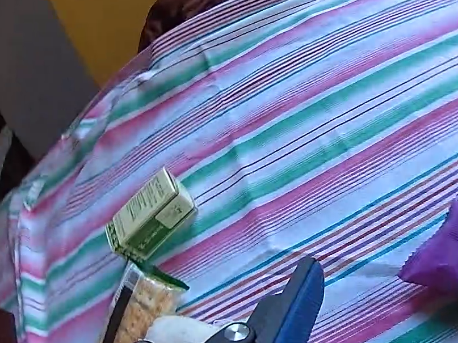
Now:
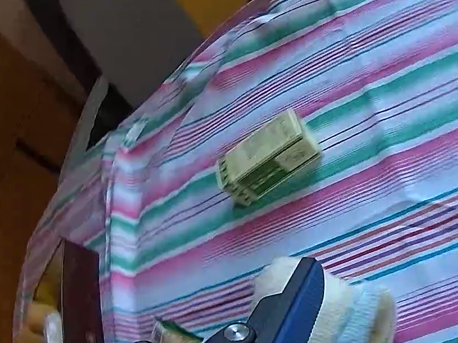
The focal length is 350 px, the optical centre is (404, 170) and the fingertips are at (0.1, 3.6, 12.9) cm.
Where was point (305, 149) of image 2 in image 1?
[181, 206]
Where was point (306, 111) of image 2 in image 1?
[182, 168]
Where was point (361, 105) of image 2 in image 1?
[229, 160]
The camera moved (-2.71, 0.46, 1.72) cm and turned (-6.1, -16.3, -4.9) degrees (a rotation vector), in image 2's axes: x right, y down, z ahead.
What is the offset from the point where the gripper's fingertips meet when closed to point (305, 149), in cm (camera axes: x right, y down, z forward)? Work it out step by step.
In image 1: (181, 206)
Lens distortion: too large to triangulate
Estimated depth ≈ 23.0 cm
Right of the camera ≈ -6.7 cm
Down from the camera ≈ -1.4 cm
Offset = (right, down, depth) - fingertips = (-6.7, -1.4, 23.0) - (0.1, 3.6, 12.9) = (-6.8, -5.0, 10.1) cm
Would the fingertips close on that exact spot? no
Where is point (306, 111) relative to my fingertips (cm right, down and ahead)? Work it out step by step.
In image 1: (182, 168)
Lens distortion: too large to triangulate
Estimated depth ≈ 26.8 cm
Right of the camera ≈ -7.8 cm
Down from the camera ≈ -4.7 cm
Offset = (right, down, depth) - fingertips = (-7.8, -4.7, 26.8) - (0.1, 3.6, 12.9) = (-7.9, -8.3, 13.9) cm
Would the fingertips close on that exact spot? no
